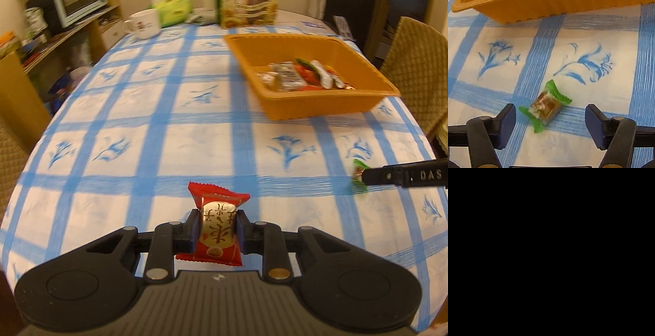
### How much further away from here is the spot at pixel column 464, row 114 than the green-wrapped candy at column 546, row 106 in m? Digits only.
0.043

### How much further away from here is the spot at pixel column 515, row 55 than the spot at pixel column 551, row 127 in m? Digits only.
0.052

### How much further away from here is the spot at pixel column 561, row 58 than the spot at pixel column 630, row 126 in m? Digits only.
0.134

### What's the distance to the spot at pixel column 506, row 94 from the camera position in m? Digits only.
0.222

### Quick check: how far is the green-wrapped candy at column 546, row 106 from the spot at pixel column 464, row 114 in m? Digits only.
0.107

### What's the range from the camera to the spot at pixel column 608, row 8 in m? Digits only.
0.228

